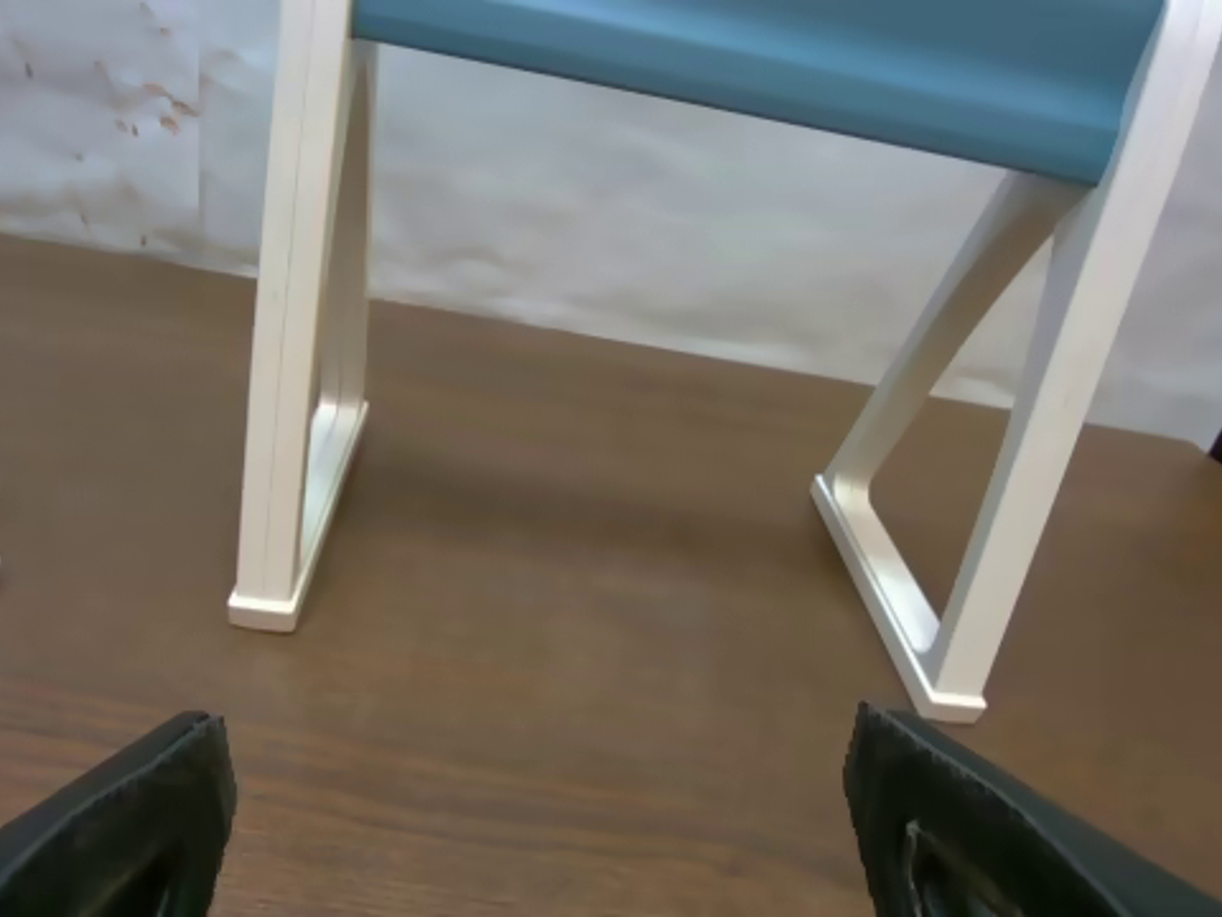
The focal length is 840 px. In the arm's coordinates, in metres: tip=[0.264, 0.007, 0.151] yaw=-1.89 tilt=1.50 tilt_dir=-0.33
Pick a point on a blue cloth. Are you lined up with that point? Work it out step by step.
Blue cloth: pixel (986, 80)
Spot straight below the gripper: below the image
Offset right in the image: about 0.134 m
Offset up in the image: about 0.241 m
Image right, in the arm's axes = (cos(yaw), sin(yaw)) = (cos(-1.89), sin(-1.89)) = (-0.314, -0.949)
Image up, in the arm's axes = (-sin(yaw), cos(yaw)) = (0.949, -0.314)
Move = offset right * image right + offset up * image up = 0.134 * (-0.314, -0.949) + 0.241 * (0.949, -0.314) = (0.187, -0.203) m
Goal = tip + move = (0.264, 0.007) + (0.187, -0.203) = (0.451, -0.196) m
Distance to move = sqrt(0.187^2 + (-0.203)^2) = 0.276 m
Lined up (within 0.02 m)? 0.276 >= 0.02, so no
